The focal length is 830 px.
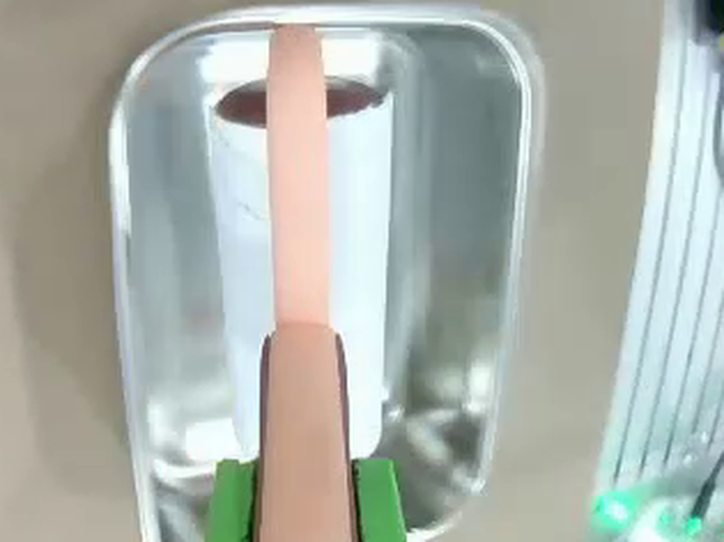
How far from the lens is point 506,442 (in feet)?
1.244

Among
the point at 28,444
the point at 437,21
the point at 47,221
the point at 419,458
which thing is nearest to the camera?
the point at 437,21

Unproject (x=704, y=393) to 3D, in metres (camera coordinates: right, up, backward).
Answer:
(0.299, -0.105, -0.682)

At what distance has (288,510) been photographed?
12.1 centimetres

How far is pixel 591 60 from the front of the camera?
326 mm

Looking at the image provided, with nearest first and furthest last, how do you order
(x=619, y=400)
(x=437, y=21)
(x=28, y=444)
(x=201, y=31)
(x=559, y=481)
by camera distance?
(x=201, y=31) < (x=437, y=21) < (x=28, y=444) < (x=559, y=481) < (x=619, y=400)

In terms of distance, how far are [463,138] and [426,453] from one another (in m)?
0.121

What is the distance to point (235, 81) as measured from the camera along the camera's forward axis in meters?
0.258

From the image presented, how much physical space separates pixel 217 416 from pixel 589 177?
0.599 feet

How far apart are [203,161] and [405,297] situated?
9.3 centimetres

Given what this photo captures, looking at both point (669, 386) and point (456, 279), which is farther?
point (669, 386)

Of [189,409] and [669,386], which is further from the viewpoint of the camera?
[669,386]

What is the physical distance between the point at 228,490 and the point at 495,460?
0.266 metres

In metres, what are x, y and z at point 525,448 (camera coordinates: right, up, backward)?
(0.079, -0.084, -0.388)

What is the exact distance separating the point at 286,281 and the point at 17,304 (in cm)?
13.7

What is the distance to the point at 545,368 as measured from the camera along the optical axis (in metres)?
0.374

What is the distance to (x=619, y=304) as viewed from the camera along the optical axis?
15.02 inches

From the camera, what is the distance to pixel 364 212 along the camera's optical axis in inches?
7.29

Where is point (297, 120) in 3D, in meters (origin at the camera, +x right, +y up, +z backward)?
(-0.012, 0.028, -0.154)

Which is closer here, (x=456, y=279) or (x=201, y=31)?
(x=201, y=31)

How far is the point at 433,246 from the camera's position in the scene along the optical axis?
296 millimetres

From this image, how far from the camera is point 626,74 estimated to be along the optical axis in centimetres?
33.7
